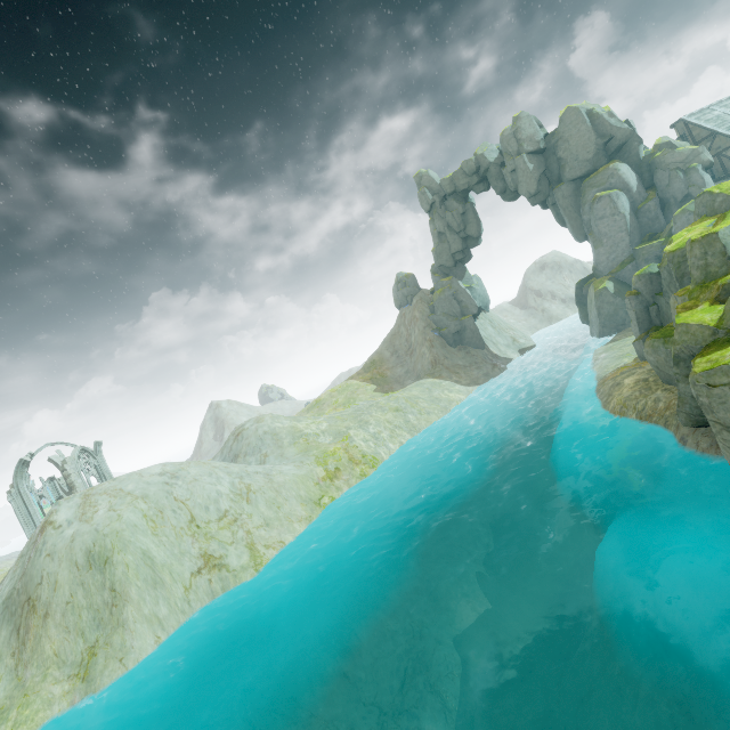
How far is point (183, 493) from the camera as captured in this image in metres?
24.3

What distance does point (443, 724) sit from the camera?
51.3 feet

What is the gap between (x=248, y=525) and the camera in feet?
80.7

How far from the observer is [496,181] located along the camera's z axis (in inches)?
1879

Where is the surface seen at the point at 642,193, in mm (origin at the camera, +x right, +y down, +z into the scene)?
(30295, -18724, 39812)

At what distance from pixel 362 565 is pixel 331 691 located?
251 inches

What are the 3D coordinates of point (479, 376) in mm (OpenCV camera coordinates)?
(14457, 1510, 46031)

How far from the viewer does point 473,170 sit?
4853 cm

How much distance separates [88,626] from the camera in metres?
18.8

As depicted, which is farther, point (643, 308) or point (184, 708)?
point (643, 308)

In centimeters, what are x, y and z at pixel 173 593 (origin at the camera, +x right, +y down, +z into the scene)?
(-1067, 1278, 2039)

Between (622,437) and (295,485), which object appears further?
(295,485)

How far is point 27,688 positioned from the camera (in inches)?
691

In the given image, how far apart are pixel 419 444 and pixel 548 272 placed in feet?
197

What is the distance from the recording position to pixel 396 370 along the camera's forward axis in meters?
54.3

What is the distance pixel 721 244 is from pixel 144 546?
31204 millimetres

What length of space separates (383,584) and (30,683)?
1791 cm

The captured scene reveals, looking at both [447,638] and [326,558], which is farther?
[326,558]

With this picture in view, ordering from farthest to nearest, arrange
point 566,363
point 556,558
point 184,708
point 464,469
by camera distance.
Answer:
point 566,363
point 464,469
point 556,558
point 184,708

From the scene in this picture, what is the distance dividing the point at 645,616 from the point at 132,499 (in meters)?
26.1

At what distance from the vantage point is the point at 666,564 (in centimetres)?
1247

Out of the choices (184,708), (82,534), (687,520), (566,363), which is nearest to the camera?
(687,520)

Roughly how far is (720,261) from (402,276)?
47319mm
